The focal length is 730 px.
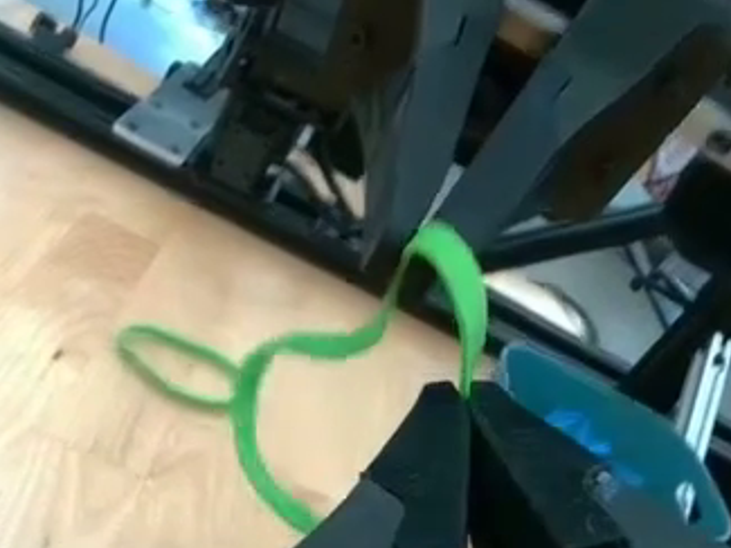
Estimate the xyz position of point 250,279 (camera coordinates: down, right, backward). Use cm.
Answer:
(0.4, -7.3, -46.7)

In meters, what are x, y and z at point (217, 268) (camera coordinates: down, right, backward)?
(-0.003, -0.092, -0.457)

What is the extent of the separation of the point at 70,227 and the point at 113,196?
51mm

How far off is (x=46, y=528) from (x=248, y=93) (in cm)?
30.1

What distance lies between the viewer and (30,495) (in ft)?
0.906

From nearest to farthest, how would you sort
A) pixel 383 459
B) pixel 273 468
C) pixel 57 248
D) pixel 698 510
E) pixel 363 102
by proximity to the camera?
pixel 383 459
pixel 363 102
pixel 273 468
pixel 57 248
pixel 698 510

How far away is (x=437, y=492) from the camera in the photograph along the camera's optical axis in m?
0.070

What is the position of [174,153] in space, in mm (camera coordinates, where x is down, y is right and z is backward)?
(-81, -129, -500)

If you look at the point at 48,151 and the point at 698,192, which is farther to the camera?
the point at 48,151

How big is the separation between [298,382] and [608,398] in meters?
0.206

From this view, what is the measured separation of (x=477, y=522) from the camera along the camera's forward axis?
8.6 cm

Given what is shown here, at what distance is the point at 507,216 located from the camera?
0.385 feet

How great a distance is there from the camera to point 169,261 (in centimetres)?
43.9

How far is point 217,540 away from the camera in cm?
30.2

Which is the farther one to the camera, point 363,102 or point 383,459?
point 363,102

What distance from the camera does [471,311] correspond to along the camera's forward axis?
4.44 inches

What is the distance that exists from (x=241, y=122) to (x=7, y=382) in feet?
0.788

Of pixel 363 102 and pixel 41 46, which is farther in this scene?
pixel 41 46

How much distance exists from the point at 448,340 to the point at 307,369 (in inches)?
5.84

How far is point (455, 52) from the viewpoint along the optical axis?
12.7cm

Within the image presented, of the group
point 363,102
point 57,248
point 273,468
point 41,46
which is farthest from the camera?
point 41,46

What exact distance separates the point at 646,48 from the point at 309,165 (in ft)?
1.409

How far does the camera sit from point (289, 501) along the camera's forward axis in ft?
1.054
